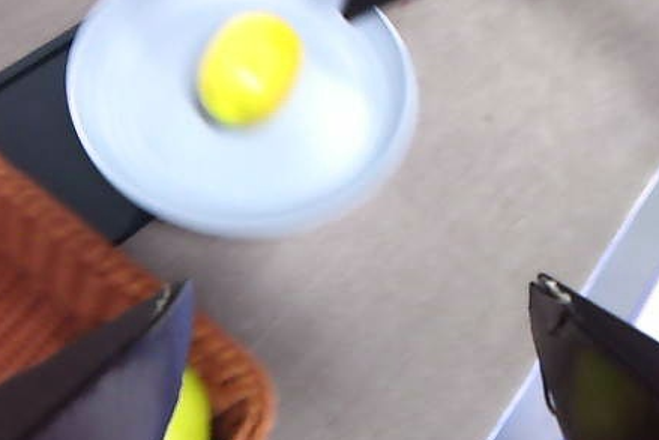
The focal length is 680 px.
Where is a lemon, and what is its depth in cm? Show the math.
Pixel: (251, 62)
Edge pixels: (206, 48), (289, 90)
Apparent size = sqrt((289 - 206)**2 + (90 - 48)**2) = 93 px
Real size ~ 5.9 cm
Depth = focal length * real size / apparent size = 680 * 5.9 / 93 = 43.1 cm
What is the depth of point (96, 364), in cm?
7.9
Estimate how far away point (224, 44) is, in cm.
42.1
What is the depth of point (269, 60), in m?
0.428
